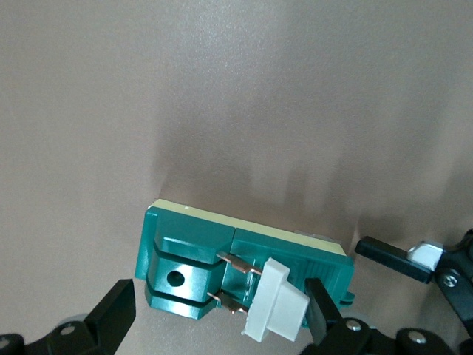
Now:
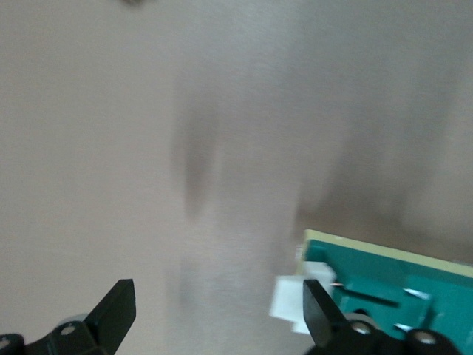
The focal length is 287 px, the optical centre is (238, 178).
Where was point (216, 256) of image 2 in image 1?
[72, 226]
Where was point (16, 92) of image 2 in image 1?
out of view
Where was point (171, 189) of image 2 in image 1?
[22, 156]
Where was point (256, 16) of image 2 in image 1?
out of view
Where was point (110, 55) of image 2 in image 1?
out of view
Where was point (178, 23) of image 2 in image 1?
out of view
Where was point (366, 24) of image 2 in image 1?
out of view
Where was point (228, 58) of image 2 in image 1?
[73, 18]
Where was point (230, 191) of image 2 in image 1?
[83, 158]
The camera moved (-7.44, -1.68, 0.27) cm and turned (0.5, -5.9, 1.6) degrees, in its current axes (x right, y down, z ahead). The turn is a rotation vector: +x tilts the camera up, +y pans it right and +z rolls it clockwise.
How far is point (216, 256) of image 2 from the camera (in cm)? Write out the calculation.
Match in image 1: (72, 226)
Lens distortion: small
Corrected for the turn = (72, 226) rotated by (-0.5, 5.9, -1.6) degrees = (110, 230)
Disparity in x = 110 - 216 = -106 px
Pixels from centre = 110 - 238 = -128 px
Depth = (focal length * move right - pixels from centre * move ahead) / disparity = (287 * (-7.44) - (-128) * 0.27) / (-106) = (-2135.28 - (-34.56)) / (-106) = -2100.72 / (-106) = 19.8 cm
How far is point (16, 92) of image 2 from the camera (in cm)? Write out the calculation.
Match in image 1: out of view, so can't triangulate
Depth ~ 20.2 cm
